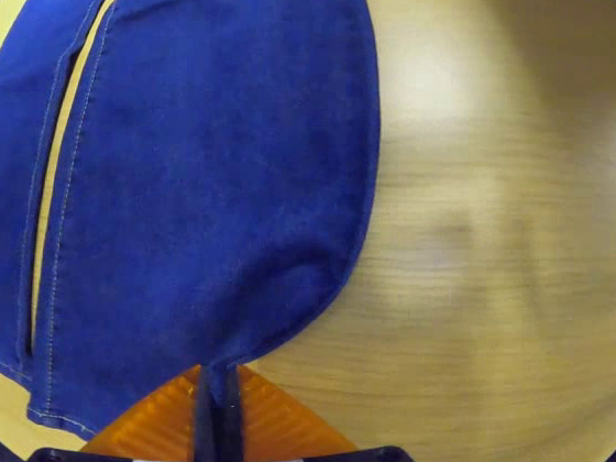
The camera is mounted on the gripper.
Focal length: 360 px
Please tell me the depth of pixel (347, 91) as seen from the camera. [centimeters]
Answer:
I'd say 15.5 cm.
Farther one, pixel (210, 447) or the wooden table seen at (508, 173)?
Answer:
The wooden table seen at (508, 173) is deeper.
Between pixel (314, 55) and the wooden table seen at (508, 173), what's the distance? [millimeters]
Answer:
Around 114 mm.
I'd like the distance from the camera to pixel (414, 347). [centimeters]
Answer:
Looks like 14.3 cm.
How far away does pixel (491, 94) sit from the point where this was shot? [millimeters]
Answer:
141 mm, roughly.
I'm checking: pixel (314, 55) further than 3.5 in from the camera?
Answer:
yes
